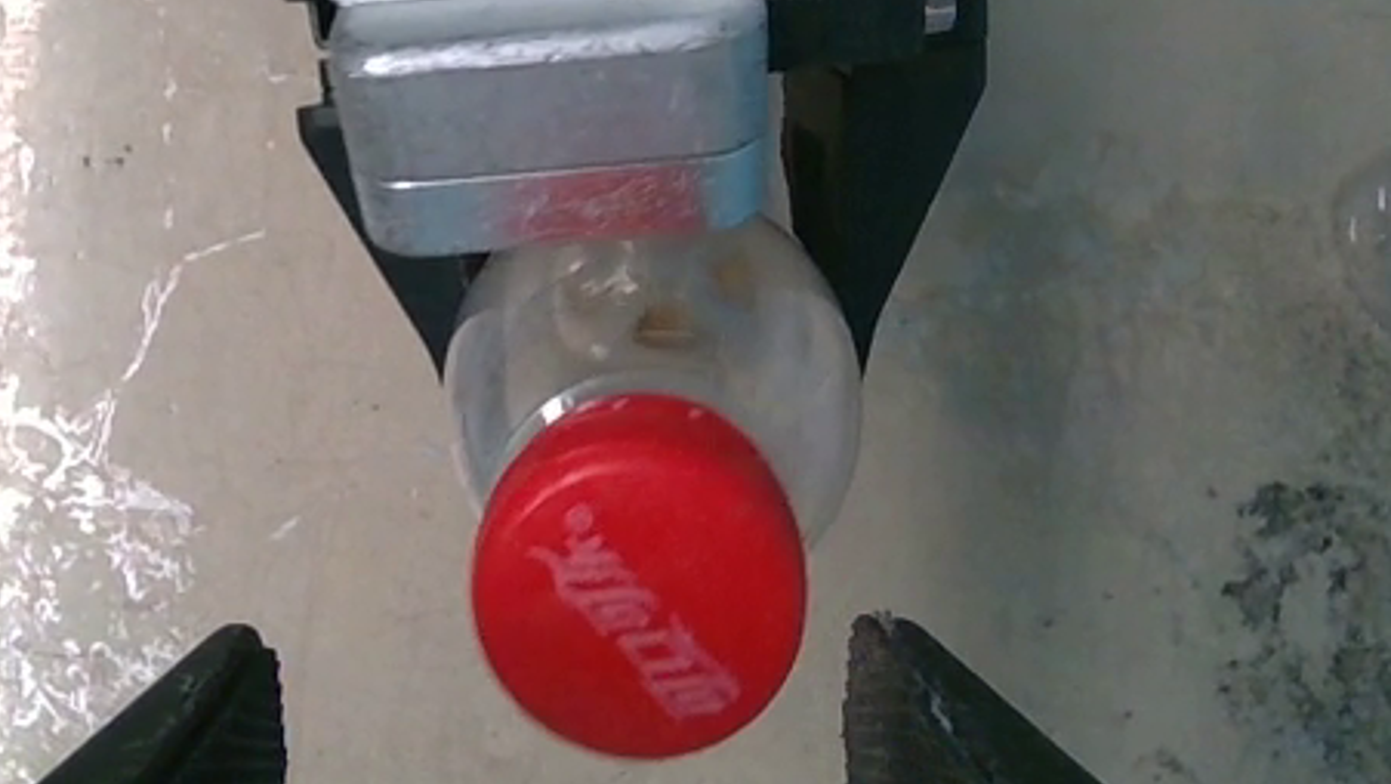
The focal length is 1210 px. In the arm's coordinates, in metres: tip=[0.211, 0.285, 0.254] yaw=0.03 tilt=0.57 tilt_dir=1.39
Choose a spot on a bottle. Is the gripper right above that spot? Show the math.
Bottle: pixel (569, 356)
Going straight down, the gripper lands at: (552, 657)
Offset right in the image ≈ 0.006 m
Offset up in the image ≈ 0.026 m
Image right, in the arm's axes = (cos(yaw), sin(yaw)) = (cos(0.03), sin(0.03)) = (1.000, 0.030)
Image up, in the arm's axes = (-sin(yaw), cos(yaw)) = (-0.030, 1.000)
Move = offset right × image right + offset up × image up = 0.006 × (1.000, 0.030) + 0.026 × (-0.030, 1.000) = (0.005, 0.026) m
Target = tip + move = (0.211, 0.285) + (0.005, 0.026) = (0.216, 0.311) m
Length of the move = √(0.005² + 0.026²) = 0.026 m
Lined up (within 0.02 m)? 0.026 ≥ 0.02, so no
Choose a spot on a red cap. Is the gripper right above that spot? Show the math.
Red cap: pixel (639, 578)
Going straight down, the gripper lands at: (552, 657)
Offset right in the image ≈ 0.007 m
Offset up in the image ≈ 0.007 m
Image right, in the arm's axes = (cos(yaw), sin(yaw)) = (cos(0.03), sin(0.03)) = (1.000, 0.030)
Image up, in the arm's axes = (-sin(yaw), cos(yaw)) = (-0.030, 1.000)
Move = offset right × image right + offset up × image up = 0.007 × (1.000, 0.030) + 0.007 × (-0.030, 1.000) = (0.007, 0.007) m
Target = tip + move = (0.211, 0.285) + (0.007, 0.007) = (0.218, 0.292) m
Length of the move = √(0.007² + 0.007²) = 0.010 m
Lined up (within 0.02 m)? 0.010 < 0.02, so yes
